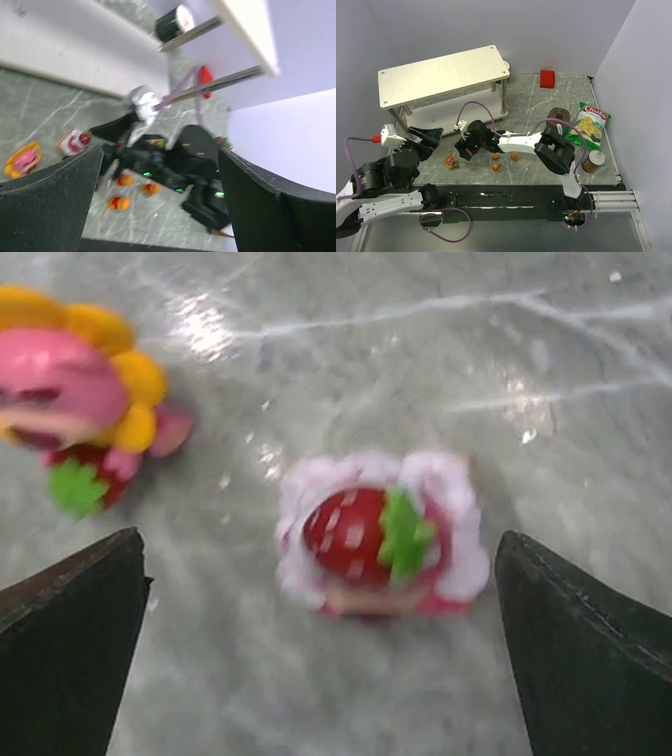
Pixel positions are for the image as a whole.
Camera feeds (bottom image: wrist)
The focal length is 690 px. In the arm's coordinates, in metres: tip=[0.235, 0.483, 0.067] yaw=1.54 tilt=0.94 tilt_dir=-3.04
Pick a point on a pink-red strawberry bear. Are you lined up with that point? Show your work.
Pink-red strawberry bear: pixel (375, 534)
Where the gripper would land if lowered straight down: (319, 549)
Offset right in the picture: about 0.015 m
Offset up in the picture: about 0.004 m
Picture right, in the arm's axes = (cos(yaw), sin(yaw)) = (cos(1.54), sin(1.54)) = (0.031, 1.000)
Picture up, in the arm's axes = (-sin(yaw), cos(yaw)) = (-1.000, 0.031)
Move = offset right * picture right + offset up * picture up = 0.015 * (0.031, 1.000) + 0.004 * (-1.000, 0.031) = (-0.004, 0.015) m
Goal = tip + move = (0.235, 0.483) + (-0.004, 0.015) = (0.231, 0.498) m
Length of the move = sqrt((-0.004)^2 + 0.015^2) = 0.016 m
Lined up (within 0.02 m)? 0.016 < 0.02, so yes
